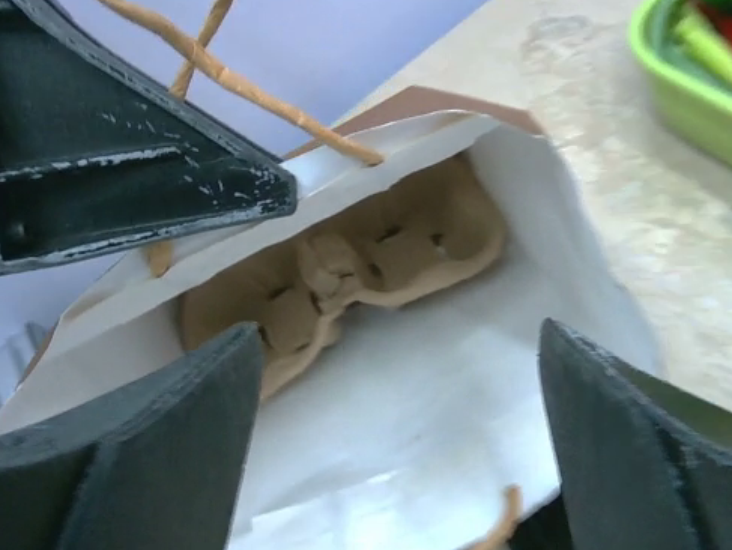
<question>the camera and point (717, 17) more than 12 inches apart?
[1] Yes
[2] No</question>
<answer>1</answer>
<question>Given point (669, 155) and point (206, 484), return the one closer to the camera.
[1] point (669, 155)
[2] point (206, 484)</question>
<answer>2</answer>
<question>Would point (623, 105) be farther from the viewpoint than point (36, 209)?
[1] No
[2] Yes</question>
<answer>2</answer>
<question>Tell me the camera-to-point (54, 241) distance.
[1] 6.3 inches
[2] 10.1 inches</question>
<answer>1</answer>
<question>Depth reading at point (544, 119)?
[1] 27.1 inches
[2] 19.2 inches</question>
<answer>2</answer>
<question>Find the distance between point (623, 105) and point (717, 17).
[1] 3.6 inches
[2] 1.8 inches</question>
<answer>1</answer>
